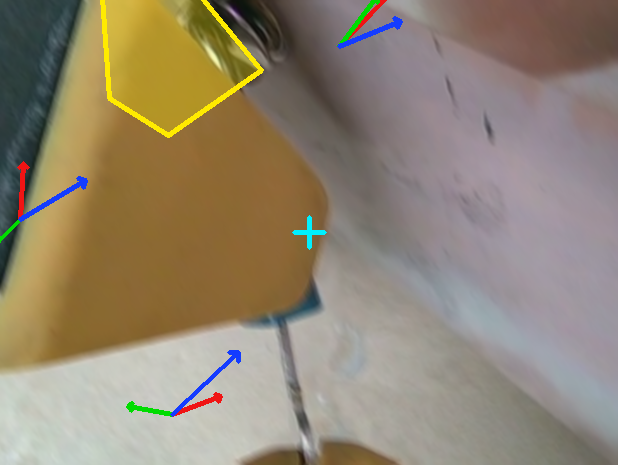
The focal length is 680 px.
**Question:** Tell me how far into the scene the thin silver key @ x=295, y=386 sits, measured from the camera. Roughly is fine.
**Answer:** 166 mm

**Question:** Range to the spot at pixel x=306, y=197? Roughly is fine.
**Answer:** 82 mm

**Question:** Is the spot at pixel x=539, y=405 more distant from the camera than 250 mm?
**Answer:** no

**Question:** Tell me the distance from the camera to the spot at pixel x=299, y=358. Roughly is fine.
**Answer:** 173 mm

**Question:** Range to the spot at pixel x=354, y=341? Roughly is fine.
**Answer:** 169 mm

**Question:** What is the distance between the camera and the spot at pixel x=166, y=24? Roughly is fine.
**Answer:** 60 mm

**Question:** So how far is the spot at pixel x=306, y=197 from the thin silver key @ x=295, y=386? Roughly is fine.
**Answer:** 94 mm

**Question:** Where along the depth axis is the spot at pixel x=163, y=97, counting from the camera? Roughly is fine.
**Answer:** 61 mm

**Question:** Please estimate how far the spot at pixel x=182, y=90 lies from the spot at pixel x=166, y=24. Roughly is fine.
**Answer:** 6 mm

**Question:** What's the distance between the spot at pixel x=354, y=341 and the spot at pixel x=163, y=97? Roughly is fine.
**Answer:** 117 mm

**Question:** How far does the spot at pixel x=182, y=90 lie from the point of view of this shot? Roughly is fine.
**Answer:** 63 mm

